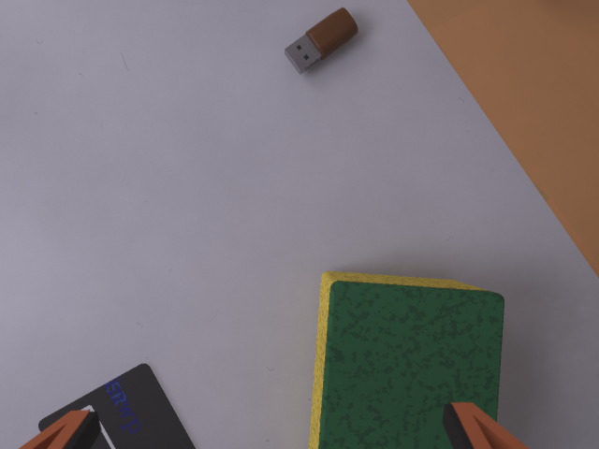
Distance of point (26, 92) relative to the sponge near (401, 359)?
around 19 centimetres
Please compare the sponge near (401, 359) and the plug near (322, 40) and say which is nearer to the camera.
the sponge
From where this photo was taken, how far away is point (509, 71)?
around 18 centimetres
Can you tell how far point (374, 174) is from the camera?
around 17 centimetres
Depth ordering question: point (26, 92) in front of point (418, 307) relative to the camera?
no
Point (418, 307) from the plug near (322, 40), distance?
around 12 centimetres
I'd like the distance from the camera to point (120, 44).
around 17 centimetres
